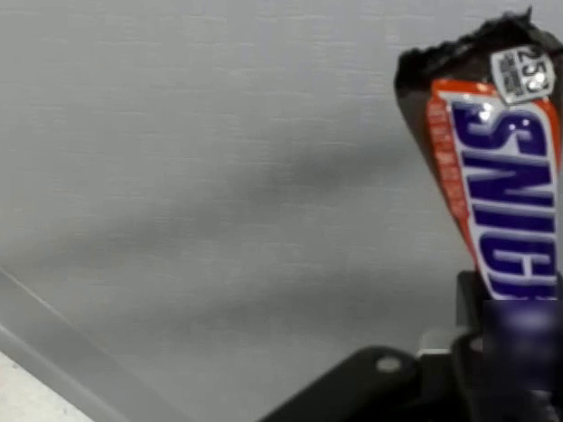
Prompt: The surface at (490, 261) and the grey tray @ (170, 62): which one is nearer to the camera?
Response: the surface at (490, 261)

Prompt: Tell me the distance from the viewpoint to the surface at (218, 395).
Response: 0.289 meters

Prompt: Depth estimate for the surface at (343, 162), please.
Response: 0.232 meters

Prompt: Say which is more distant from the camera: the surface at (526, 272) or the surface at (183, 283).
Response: the surface at (183, 283)

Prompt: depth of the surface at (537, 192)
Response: 0.130 meters

